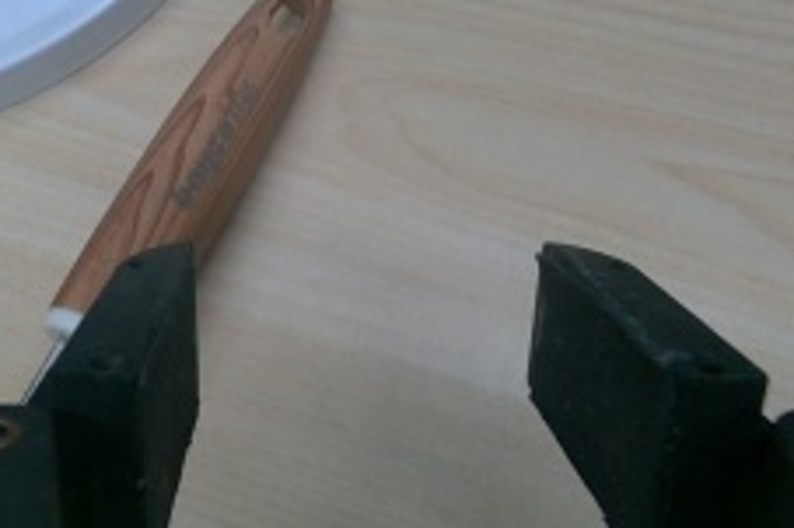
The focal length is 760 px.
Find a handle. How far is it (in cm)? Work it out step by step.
Position in the image: (190, 176)
Edge pixels: (163, 128), (246, 181)
Size in the image = sqrt((246 - 163)^2 + (181 - 128)^2) = 98 px
True size ≈ 2.3 cm
Distance = focal length * true size / size in the image = 760 * 2.3 / 98 = 17.8 cm
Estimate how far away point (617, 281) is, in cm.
8.7
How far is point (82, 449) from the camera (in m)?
0.07
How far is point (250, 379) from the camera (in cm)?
16.8
